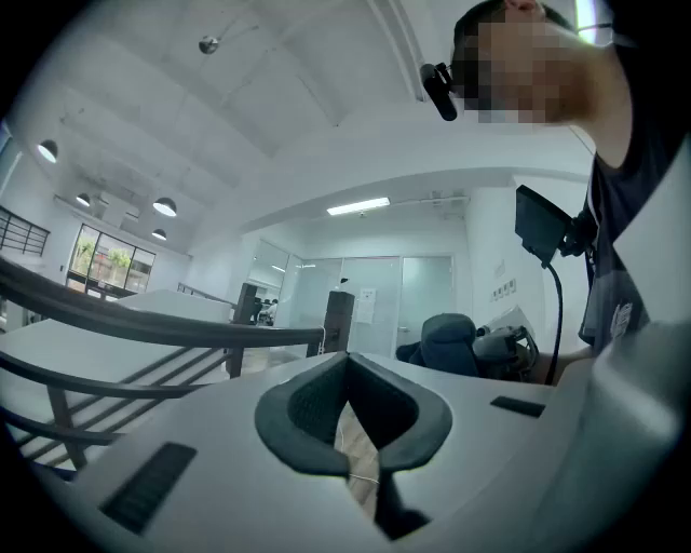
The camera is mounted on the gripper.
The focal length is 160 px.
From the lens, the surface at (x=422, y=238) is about 274 cm away.
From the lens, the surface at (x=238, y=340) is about 46 cm away.
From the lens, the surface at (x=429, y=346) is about 15 cm away.
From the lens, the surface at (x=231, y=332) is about 44 cm away.
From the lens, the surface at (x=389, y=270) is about 289 cm away.
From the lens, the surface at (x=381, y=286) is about 288 cm away.
